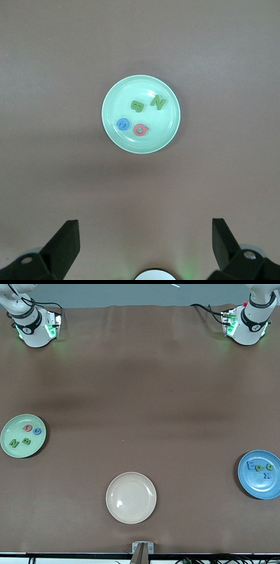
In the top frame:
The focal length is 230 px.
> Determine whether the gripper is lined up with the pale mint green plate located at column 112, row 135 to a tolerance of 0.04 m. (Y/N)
N.
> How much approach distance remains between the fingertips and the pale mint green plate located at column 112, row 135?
About 0.429 m.
